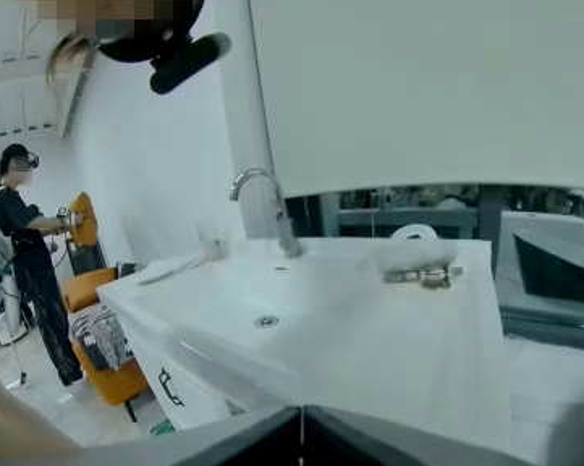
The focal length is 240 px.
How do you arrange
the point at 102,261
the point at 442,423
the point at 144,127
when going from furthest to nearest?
1. the point at 102,261
2. the point at 144,127
3. the point at 442,423

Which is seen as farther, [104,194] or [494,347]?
[104,194]

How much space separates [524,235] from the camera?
1028 mm

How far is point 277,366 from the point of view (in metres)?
0.222

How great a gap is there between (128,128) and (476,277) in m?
1.904

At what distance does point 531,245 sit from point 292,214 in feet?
4.092

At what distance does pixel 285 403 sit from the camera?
0.583 feet

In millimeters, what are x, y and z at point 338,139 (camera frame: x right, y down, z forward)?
(153, -315, 806)

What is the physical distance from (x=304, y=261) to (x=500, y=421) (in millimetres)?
572

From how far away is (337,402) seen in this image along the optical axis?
0.162m

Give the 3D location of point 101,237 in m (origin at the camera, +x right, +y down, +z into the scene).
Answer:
(-2.282, -0.037, 2.548)

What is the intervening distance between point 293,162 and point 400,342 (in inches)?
31.42

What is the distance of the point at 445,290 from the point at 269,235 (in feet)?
2.455

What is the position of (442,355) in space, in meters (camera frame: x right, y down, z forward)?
(0.160, 0.124, 0.209)

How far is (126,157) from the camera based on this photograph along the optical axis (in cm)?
151.8

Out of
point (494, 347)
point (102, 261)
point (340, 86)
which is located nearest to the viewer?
point (494, 347)

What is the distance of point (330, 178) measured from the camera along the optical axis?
0.854m

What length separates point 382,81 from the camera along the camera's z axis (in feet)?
2.213

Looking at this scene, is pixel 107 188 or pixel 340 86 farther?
pixel 107 188

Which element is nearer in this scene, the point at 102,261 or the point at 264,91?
the point at 264,91

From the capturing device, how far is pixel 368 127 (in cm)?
73.5

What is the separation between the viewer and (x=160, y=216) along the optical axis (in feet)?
4.435

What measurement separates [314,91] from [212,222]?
1.945 ft
